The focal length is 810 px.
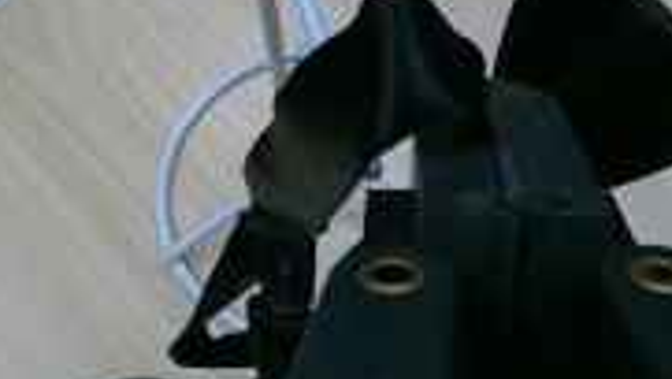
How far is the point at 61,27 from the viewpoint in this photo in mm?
388

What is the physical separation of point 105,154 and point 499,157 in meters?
0.293

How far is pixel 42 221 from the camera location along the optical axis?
350 millimetres

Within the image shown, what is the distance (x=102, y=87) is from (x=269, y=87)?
7.6 centimetres

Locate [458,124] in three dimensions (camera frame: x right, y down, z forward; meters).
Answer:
(0.016, -0.008, 0.103)

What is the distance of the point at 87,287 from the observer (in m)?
0.337

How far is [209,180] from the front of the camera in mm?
352

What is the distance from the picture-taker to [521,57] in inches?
5.85

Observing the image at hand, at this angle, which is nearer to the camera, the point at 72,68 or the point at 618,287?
the point at 618,287

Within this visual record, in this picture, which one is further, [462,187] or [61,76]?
[61,76]

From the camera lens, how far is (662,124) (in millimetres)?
123

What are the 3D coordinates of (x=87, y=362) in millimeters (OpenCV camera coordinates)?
(-93, 64, 325)

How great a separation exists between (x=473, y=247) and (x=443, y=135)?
0.022 m

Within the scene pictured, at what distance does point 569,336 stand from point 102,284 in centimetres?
28.1

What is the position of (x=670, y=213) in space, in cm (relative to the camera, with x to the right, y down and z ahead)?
(14.2, 1.0, 33.6)

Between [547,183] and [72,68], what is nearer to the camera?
[547,183]

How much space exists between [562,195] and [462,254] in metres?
0.012

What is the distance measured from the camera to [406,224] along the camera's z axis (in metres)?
0.095

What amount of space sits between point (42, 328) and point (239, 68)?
13.4 cm

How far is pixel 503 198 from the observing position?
0.274ft

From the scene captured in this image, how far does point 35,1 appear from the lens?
0.394 m
